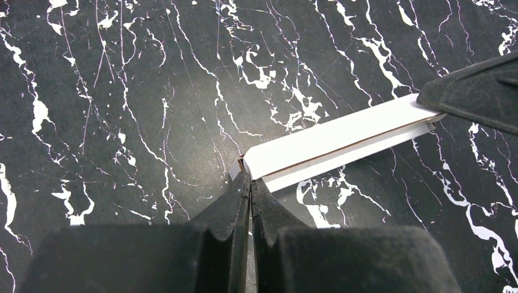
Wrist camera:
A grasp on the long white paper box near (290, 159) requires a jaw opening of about 2.8 cm.
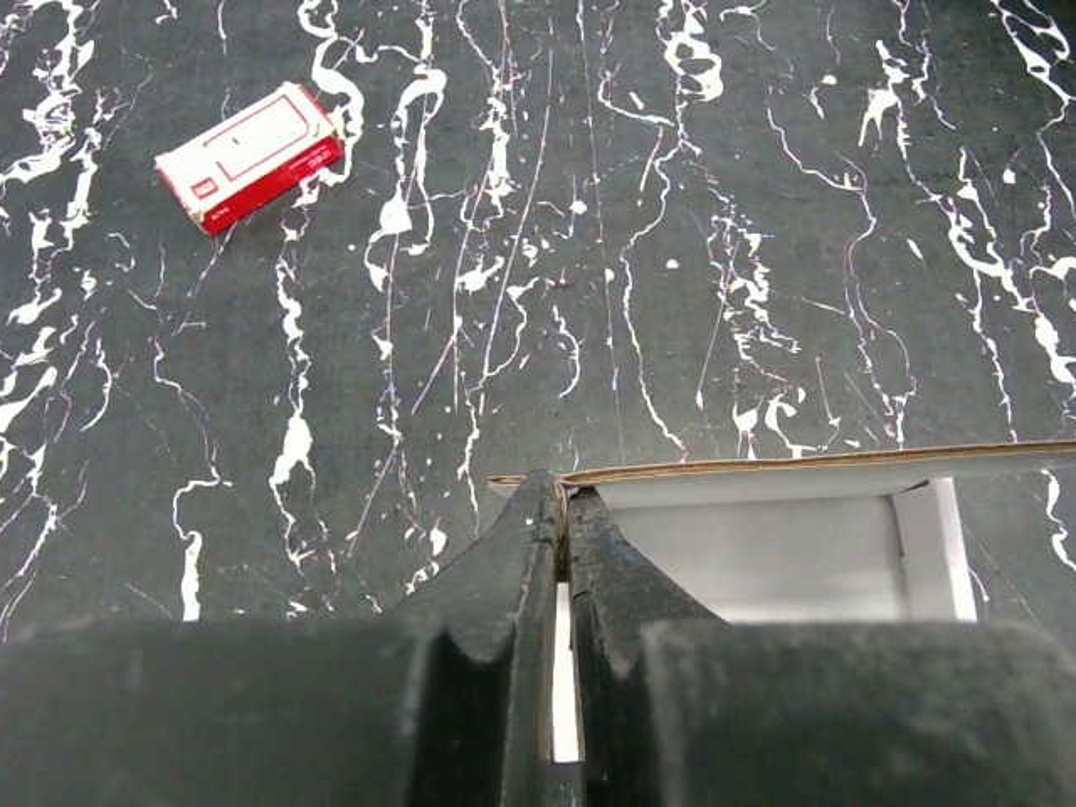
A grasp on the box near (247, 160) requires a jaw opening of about 4.1 cm.
